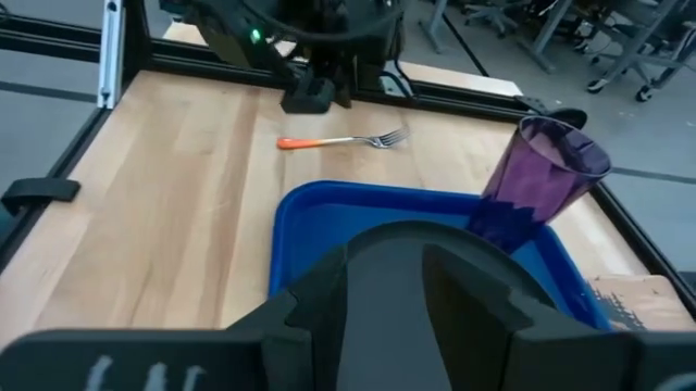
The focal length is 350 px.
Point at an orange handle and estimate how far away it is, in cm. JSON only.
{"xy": [286, 142], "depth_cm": 47.6}
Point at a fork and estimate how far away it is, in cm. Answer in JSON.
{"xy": [383, 141], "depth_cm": 52.9}
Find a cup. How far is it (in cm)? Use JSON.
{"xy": [557, 179], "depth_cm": 30.9}
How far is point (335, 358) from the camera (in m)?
0.079
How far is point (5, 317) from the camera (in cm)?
27.1
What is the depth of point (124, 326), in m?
0.284
